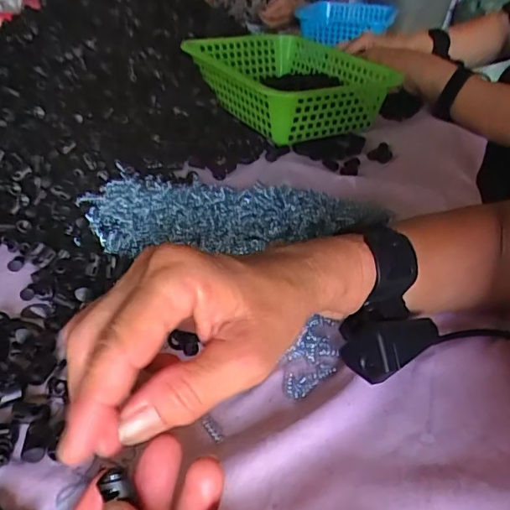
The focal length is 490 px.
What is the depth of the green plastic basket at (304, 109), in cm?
74.2
